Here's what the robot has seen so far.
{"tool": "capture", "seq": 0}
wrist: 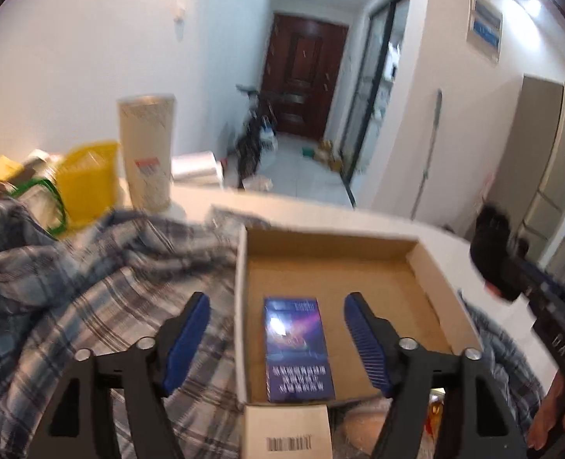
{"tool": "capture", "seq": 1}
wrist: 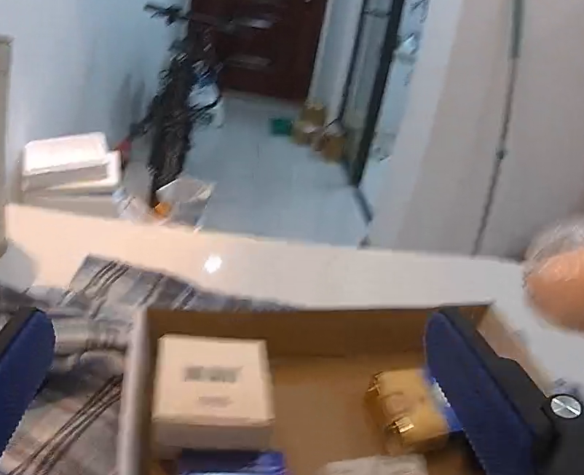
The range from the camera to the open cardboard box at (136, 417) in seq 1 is 182 mm.
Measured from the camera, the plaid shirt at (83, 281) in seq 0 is 171 mm away.
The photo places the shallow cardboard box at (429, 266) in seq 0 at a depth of 267 mm.
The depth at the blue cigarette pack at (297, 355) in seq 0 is 167 mm.
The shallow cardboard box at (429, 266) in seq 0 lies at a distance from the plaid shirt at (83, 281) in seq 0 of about 400 mm.
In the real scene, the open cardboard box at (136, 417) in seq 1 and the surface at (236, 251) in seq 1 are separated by 228 mm, point to point.
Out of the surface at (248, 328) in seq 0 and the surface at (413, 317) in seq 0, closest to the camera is the surface at (248, 328) in seq 0.
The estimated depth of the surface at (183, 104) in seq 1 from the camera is 2290 mm.
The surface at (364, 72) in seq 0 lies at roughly 2221 mm from the camera.
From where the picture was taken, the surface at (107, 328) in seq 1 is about 256 mm away.
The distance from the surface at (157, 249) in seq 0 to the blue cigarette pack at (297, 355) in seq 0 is 179 mm.
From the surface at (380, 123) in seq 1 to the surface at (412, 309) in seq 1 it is 2426 mm.
